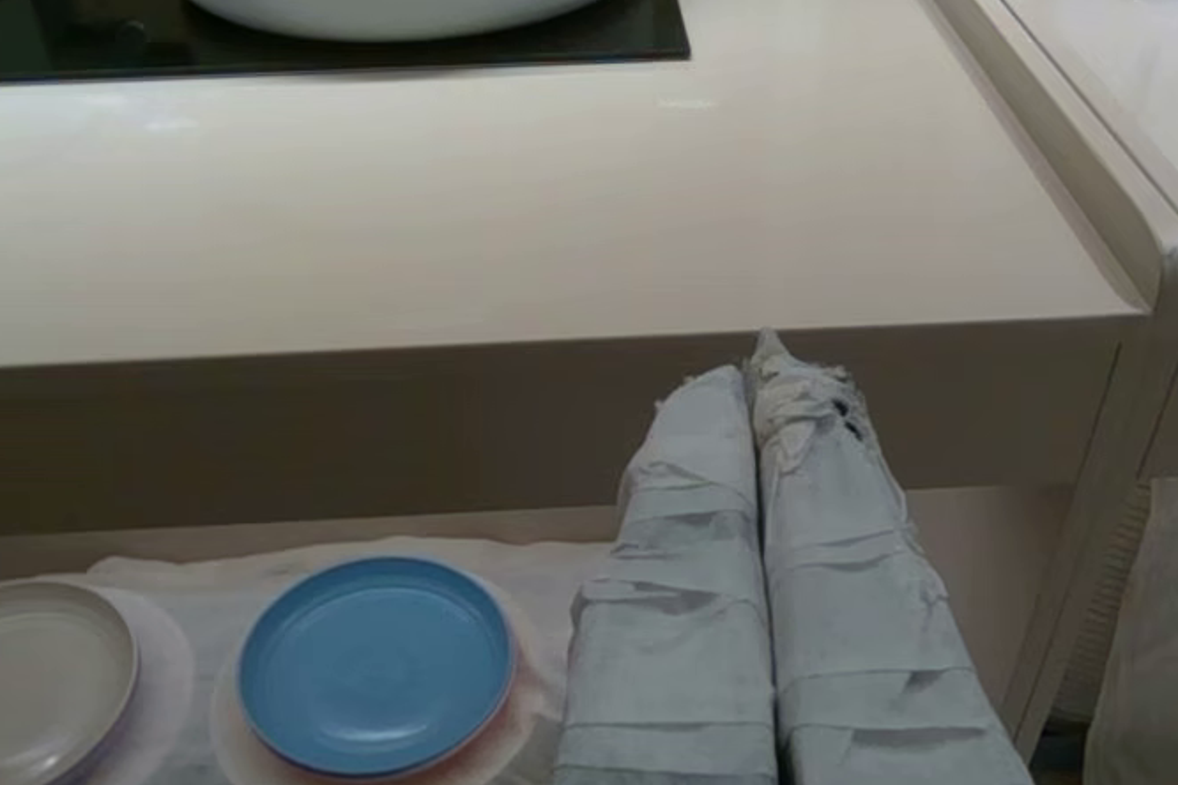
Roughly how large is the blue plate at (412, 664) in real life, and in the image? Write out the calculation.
Physical span ≈ 19.5 cm
Edge pixels: (240, 680), (511, 655)
Span in the image = √((511 − 240)² + (680 − 655)²) = 272 px
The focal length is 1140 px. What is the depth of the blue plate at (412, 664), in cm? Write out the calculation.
Distance = focal length × physical span ÷ span in the image = 1140 × 19.5 ÷ 272 = 81.7 cm
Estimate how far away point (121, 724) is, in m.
0.808
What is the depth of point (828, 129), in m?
0.599
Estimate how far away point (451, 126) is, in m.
0.599
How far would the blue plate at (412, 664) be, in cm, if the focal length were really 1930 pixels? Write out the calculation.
Distance = focal length × physical span ÷ span in the image = 1930 × 19.5 ÷ 272 = 138.4 cm
